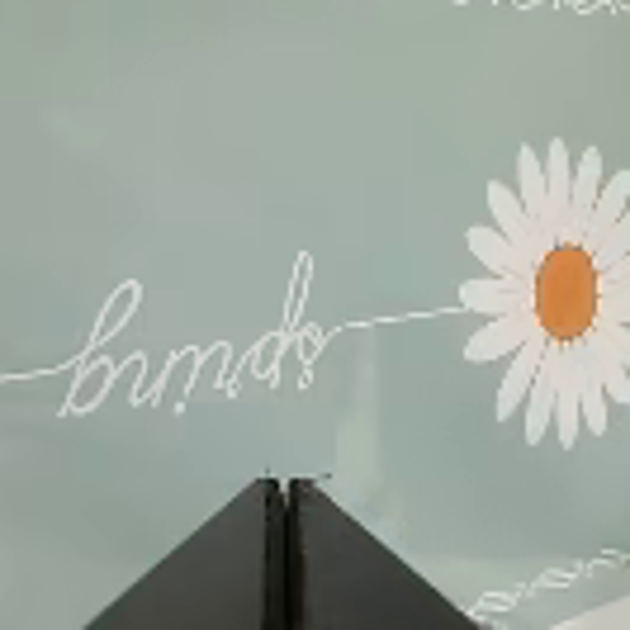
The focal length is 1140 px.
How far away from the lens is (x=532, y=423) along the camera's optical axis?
0.445m

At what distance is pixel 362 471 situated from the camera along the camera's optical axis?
392 millimetres

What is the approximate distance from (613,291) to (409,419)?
0.122 meters

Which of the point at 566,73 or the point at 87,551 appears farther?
the point at 566,73

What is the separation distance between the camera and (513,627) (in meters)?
0.443

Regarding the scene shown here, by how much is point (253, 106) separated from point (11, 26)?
81 millimetres

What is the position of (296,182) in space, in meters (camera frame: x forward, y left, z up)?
(0.370, 0.006, 0.043)

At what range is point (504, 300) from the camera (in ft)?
1.419

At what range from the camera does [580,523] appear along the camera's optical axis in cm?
46.6

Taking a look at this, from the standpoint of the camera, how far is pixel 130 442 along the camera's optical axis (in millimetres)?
335

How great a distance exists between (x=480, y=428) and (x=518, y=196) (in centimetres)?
9.0

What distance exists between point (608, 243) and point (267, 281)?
173mm

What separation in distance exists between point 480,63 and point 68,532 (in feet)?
0.738

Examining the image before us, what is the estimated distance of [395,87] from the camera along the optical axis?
395mm

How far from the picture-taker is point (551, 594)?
456 mm

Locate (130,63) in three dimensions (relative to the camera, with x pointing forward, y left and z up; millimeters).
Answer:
(331, 54, 73)

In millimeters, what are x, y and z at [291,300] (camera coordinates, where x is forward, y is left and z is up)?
(370, 8, 5)

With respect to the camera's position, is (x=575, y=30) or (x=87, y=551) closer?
(x=87, y=551)

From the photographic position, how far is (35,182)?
0.314 m

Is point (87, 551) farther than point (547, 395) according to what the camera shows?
No

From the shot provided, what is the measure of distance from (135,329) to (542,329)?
181 mm
